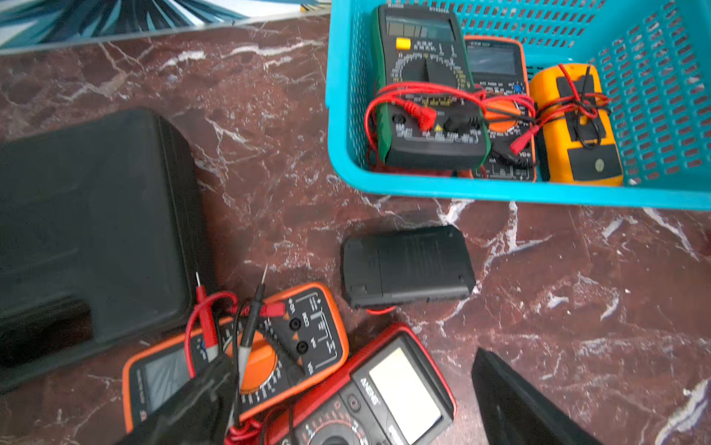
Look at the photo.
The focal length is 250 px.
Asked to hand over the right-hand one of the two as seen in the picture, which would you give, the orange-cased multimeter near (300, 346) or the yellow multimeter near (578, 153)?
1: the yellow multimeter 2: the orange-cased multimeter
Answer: 1
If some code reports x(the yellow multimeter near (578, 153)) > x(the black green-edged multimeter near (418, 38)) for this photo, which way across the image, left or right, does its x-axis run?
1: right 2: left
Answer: 1
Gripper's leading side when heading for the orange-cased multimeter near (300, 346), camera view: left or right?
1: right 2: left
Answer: 2
